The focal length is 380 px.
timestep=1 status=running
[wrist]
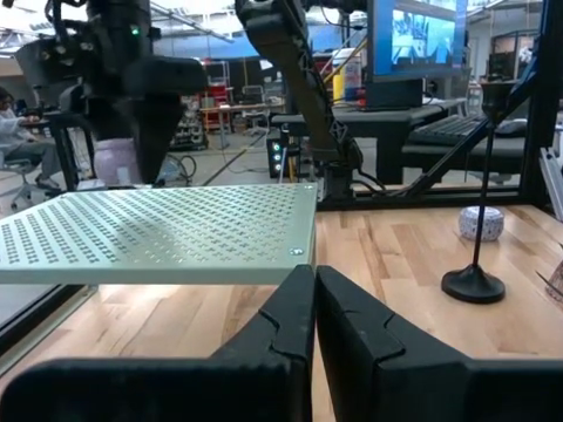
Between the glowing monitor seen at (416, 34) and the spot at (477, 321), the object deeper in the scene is the glowing monitor seen at (416, 34).
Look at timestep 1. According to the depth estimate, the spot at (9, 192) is 325 cm from the camera.
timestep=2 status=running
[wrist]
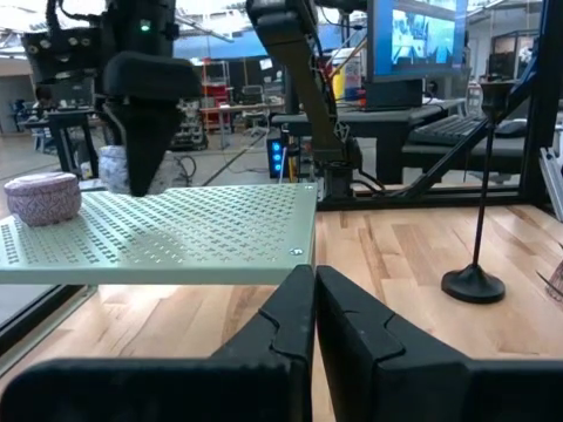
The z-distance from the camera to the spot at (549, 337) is 39 cm.
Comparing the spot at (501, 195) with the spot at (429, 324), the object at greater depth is the spot at (501, 195).
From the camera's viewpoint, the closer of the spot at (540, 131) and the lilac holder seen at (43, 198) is the lilac holder seen at (43, 198).
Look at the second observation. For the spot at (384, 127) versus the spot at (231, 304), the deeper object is the spot at (384, 127).
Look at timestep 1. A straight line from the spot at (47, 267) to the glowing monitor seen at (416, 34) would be 98 cm long.
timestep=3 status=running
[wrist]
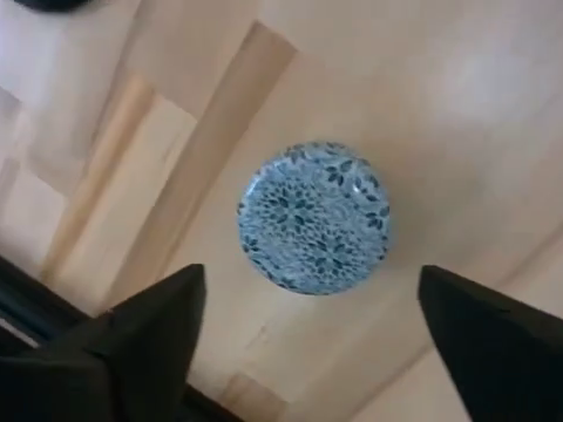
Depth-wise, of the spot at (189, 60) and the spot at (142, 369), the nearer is the spot at (142, 369).
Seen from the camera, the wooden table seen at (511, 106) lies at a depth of 16 cm.
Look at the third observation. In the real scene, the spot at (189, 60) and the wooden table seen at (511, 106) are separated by 14 cm, point to point.
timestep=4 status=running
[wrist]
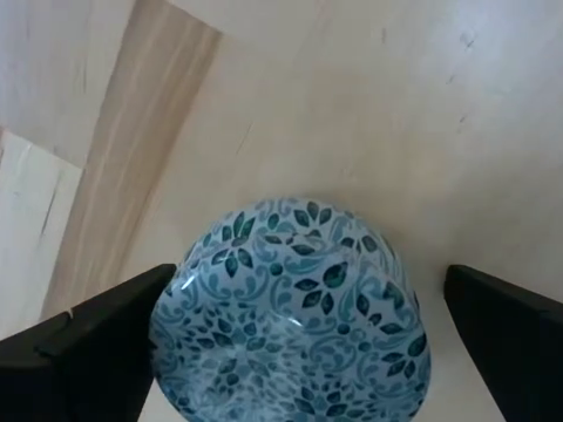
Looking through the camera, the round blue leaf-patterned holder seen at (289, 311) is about 7 cm away.
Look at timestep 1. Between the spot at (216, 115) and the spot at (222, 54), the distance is 65 cm.
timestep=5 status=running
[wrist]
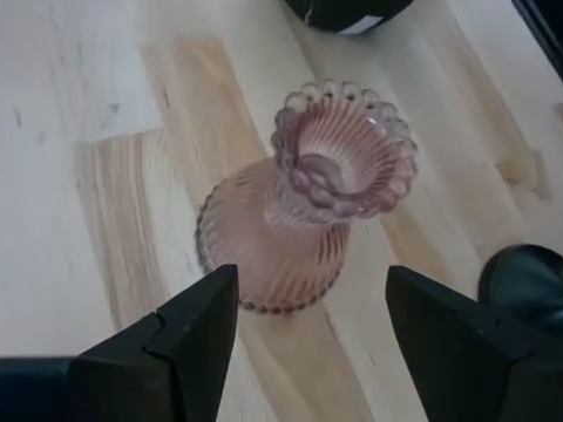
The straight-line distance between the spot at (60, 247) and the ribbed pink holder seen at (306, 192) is 11 cm.
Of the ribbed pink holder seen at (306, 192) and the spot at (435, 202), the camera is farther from the spot at (435, 202).
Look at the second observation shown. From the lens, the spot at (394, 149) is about 102 cm away.
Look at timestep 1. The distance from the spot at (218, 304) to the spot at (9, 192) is 360 cm.
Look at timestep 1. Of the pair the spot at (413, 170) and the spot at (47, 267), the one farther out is the spot at (413, 170).
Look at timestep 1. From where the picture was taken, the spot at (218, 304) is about 48 cm away.
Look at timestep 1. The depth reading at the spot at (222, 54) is 400 cm.
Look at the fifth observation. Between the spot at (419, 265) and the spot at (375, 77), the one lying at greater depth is the spot at (375, 77).
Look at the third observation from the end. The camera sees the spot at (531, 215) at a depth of 17 cm.
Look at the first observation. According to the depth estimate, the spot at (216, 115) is 399 cm from the camera.
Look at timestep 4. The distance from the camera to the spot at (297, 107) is 9 cm.
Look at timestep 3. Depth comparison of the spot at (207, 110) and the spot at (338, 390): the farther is the spot at (338, 390).
